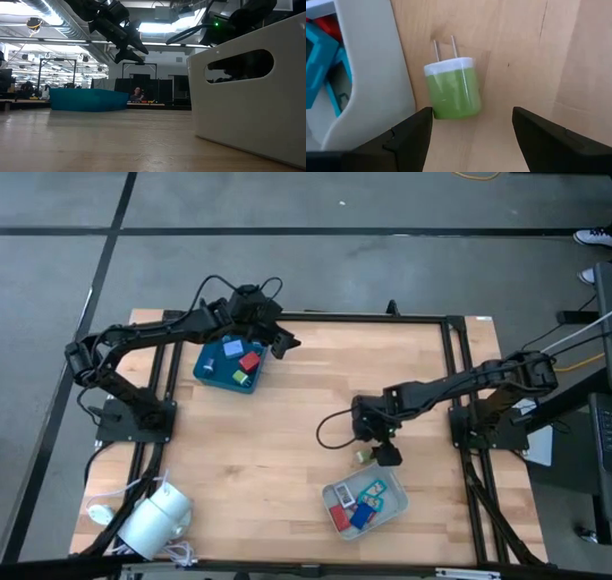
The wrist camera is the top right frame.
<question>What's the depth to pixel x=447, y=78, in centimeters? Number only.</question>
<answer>10.3</answer>
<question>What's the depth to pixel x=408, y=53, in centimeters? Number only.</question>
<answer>13.7</answer>
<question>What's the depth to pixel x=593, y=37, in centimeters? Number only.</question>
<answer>10.2</answer>
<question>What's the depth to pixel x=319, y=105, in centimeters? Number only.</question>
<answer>15.4</answer>
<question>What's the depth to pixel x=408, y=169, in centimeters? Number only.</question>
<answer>6.9</answer>
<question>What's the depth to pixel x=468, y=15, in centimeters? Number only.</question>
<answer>12.2</answer>
